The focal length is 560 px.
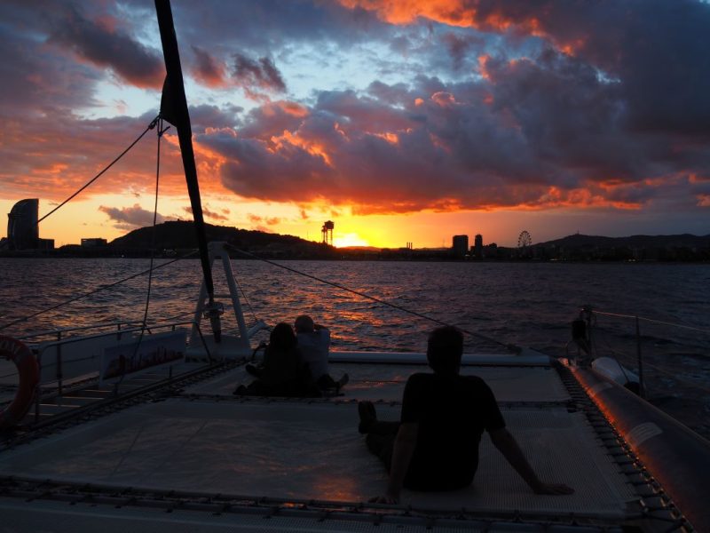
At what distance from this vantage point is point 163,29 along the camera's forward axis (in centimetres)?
698

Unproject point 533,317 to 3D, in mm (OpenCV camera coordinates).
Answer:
(10397, 2967, 32625)

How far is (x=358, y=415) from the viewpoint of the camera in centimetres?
574

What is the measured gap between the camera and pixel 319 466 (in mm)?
4625

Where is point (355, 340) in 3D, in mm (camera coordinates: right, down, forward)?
(17, 2895, 21922)

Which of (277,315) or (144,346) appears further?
(277,315)

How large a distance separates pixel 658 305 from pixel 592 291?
16.5 m

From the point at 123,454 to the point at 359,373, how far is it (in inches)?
193

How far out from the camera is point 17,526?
11.4 feet

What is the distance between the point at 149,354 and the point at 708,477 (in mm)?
6518

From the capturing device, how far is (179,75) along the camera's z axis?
295 inches

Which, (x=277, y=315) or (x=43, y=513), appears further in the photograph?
(x=277, y=315)

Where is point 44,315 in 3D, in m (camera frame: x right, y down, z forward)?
(-16.86, 2.68, 30.50)

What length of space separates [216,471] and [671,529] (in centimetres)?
322

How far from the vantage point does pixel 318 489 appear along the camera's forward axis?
13.6 ft

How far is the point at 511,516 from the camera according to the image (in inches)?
138

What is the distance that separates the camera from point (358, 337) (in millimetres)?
23047

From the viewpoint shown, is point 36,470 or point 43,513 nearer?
point 43,513

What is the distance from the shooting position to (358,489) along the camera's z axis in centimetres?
413

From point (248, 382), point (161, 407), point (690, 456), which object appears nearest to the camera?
point (690, 456)

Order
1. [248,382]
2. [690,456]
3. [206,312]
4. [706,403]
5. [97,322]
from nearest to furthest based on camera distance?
[690,456], [248,382], [206,312], [706,403], [97,322]

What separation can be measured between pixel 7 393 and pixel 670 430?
8019mm

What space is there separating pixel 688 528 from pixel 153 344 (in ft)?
21.5
